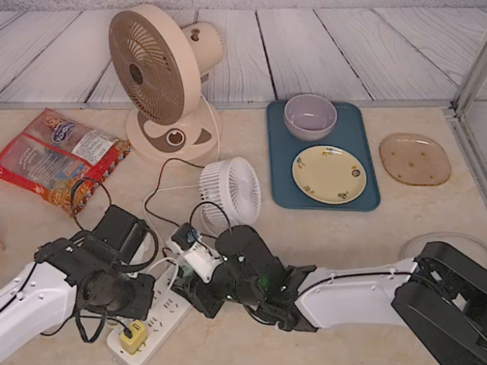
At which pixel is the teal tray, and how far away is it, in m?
(349, 131), 1.164 m
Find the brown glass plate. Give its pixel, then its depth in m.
(415, 160), 1.127 m
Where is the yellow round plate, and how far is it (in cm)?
(323, 172), 109.4 cm
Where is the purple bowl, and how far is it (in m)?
(309, 116), 1.165 m
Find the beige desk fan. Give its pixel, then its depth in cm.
(159, 64), 93.5 cm
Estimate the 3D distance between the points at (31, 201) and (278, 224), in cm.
50.0
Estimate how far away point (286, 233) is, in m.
1.03
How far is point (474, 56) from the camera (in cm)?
116.3
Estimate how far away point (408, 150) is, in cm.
114.1
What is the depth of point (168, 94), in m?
0.95
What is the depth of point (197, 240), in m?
0.79
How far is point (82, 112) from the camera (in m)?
1.24
